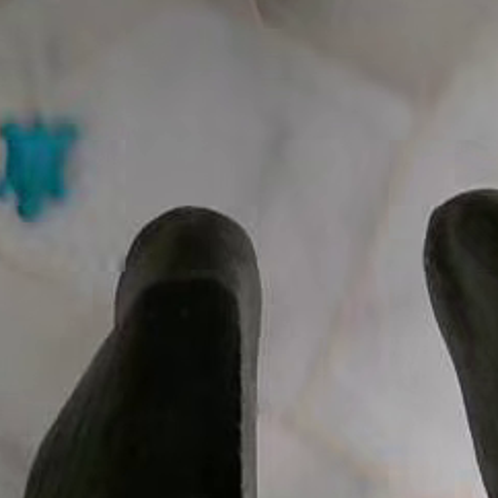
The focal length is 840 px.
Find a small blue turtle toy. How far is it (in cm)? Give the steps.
Position in the image: (40, 147)
Opposite edges: (27, 221), (39, 119)
Size in the image = sqrt((39 - 27)^2 + (221 - 119)^2) = 103 px
True size ≈ 9.1 cm
Depth = focal length * true size / size in the image = 840 * 9.1 / 103 = 74.2 cm
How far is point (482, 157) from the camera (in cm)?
69.9
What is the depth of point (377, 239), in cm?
69.0
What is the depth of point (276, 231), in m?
0.699
